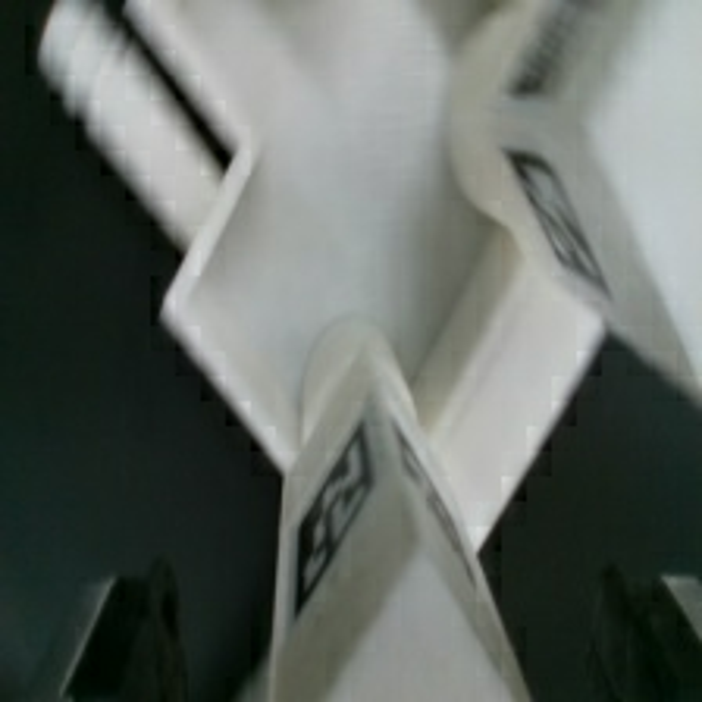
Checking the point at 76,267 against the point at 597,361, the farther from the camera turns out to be the point at 597,361.
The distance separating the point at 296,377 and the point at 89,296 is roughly 6.4 centimeters.
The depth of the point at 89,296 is 15.1 centimeters.
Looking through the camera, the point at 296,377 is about 16.2 centimeters away.
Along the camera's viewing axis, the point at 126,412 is 15.7 centimeters out.
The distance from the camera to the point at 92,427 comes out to 15.7 centimeters.
